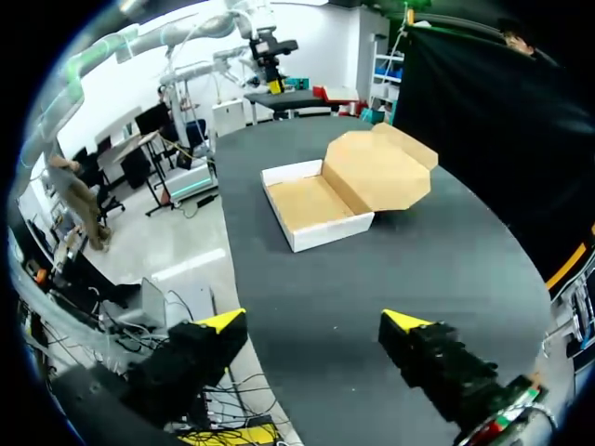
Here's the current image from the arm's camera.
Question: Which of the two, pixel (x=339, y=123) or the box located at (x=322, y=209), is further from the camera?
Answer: pixel (x=339, y=123)

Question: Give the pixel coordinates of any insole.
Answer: not in the image

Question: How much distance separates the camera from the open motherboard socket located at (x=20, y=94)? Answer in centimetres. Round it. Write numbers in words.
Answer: no open motherboard socket in this image

